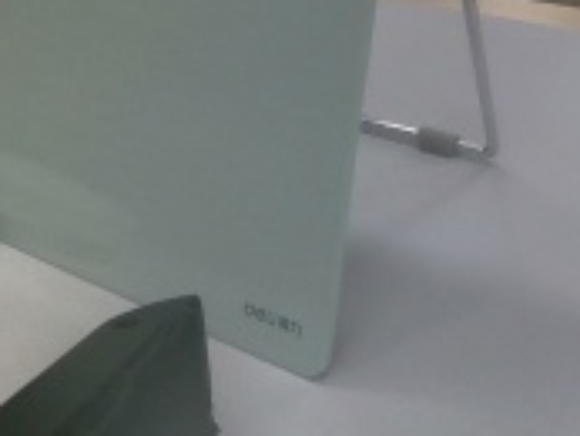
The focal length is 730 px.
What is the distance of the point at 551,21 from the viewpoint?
0.53 meters

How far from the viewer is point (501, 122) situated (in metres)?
0.34

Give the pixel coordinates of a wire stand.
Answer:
(474, 31)

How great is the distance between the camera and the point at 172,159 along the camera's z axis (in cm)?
23.8

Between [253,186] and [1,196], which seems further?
[1,196]

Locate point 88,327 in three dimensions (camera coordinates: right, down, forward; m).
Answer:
(-0.063, 0.036, 0.252)

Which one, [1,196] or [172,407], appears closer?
[172,407]

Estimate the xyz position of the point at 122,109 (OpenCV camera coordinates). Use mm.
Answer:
(-50, -33, 248)

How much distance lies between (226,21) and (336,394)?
0.357ft

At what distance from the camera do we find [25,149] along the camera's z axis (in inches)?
11.22

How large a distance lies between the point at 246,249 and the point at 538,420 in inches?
3.87

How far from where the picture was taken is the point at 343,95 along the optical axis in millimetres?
193

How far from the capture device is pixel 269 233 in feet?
0.71

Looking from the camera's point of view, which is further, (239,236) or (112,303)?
(112,303)

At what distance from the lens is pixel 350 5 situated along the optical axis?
0.19 m

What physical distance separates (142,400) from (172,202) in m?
0.16

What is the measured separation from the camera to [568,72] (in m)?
0.38

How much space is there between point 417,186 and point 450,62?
0.13 m
